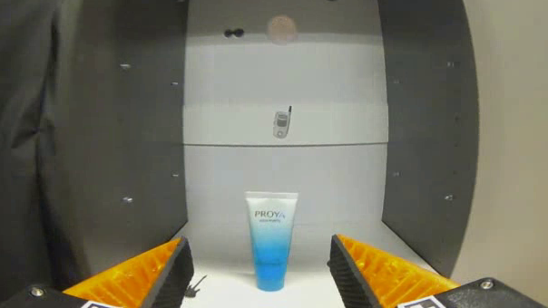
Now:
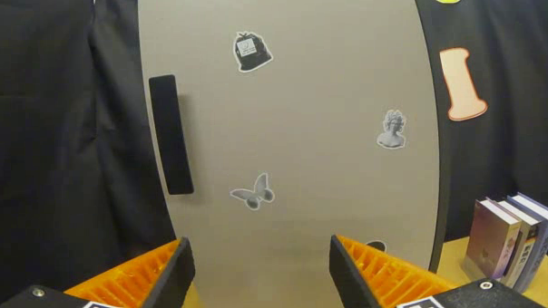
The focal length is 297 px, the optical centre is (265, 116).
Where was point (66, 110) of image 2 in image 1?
[9, 96]
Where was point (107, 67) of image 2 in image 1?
[64, 53]
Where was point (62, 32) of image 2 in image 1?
[26, 6]
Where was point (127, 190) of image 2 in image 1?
[62, 200]
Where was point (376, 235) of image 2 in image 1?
out of view
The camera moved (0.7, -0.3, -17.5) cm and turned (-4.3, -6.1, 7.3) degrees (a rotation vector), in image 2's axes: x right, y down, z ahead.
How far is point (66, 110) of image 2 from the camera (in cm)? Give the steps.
Same point in image 1: (9, 96)
Lens distortion: too large to triangulate
Depth ≈ 92.3 cm
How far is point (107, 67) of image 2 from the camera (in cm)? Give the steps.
Same point in image 1: (64, 53)
Lens distortion: too large to triangulate
Depth ≈ 103.6 cm
